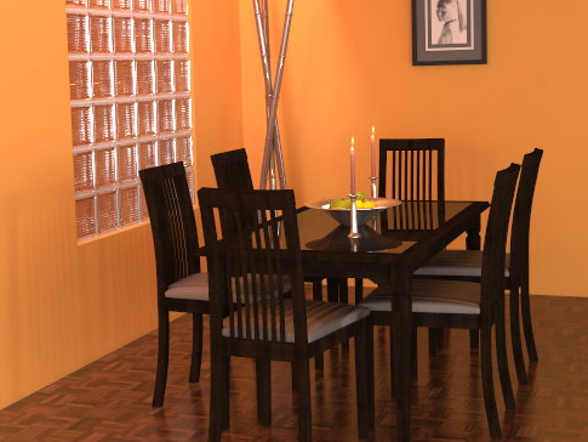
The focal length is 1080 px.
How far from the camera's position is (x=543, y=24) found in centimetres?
500

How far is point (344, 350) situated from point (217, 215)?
1291mm

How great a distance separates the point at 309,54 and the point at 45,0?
1.86 meters

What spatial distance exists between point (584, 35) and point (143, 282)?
2.30 metres

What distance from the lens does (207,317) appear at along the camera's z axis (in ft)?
16.1

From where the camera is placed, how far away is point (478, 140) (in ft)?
17.0

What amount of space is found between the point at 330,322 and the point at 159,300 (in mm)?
771

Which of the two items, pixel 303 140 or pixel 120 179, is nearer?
pixel 120 179

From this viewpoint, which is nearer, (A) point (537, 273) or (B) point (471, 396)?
(B) point (471, 396)

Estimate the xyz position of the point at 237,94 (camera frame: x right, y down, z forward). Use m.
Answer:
(-0.29, -0.65, 5.49)

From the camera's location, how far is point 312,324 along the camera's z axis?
9.82 feet

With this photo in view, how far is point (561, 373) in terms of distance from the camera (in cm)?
390

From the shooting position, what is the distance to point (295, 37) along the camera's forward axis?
541cm

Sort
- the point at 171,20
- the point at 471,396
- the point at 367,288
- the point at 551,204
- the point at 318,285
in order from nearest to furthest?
1. the point at 471,396
2. the point at 318,285
3. the point at 171,20
4. the point at 551,204
5. the point at 367,288

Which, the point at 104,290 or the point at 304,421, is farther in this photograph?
the point at 104,290

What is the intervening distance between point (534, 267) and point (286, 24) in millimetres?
1658

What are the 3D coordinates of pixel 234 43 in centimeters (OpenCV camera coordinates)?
(-30, -91, 545)

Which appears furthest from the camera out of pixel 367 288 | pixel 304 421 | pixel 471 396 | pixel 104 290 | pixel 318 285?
pixel 367 288

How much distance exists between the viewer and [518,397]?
11.9ft

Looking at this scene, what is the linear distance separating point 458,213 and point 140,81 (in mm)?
1509

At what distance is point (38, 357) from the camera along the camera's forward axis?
3.85 metres

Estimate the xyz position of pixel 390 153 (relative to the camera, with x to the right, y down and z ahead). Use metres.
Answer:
(0.48, -0.34, 5.33)

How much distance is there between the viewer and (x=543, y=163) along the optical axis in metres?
5.09
